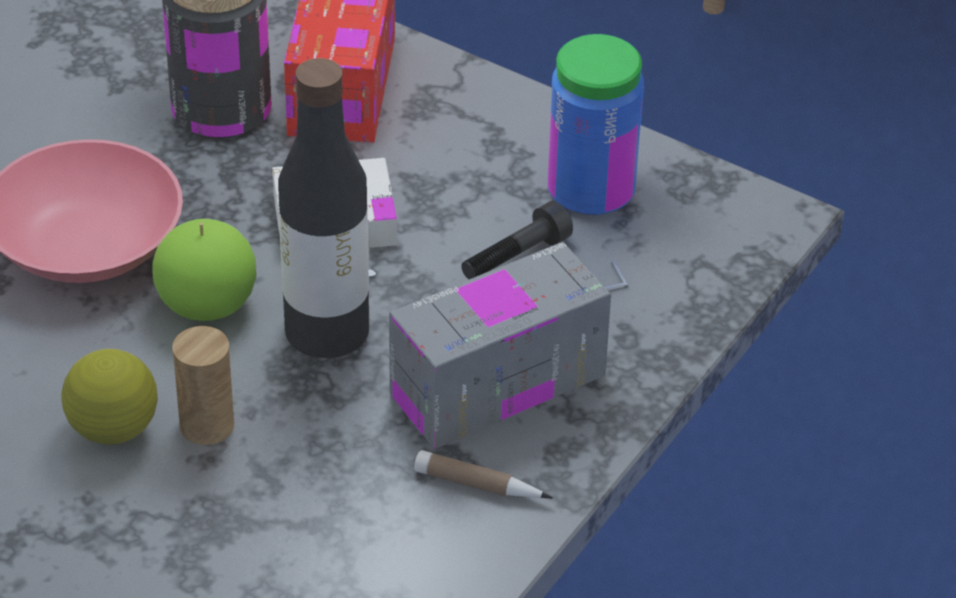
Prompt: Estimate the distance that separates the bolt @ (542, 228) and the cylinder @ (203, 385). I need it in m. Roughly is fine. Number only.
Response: 0.3

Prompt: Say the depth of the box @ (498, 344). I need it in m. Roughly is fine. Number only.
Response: 1.7

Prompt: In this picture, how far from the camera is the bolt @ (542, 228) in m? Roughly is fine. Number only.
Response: 1.9

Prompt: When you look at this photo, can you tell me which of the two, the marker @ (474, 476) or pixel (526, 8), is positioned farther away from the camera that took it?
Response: pixel (526, 8)

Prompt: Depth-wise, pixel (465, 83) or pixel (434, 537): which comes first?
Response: pixel (434, 537)

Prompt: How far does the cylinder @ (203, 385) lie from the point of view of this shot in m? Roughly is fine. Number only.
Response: 1.7

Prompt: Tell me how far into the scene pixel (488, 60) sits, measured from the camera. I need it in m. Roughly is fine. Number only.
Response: 3.4

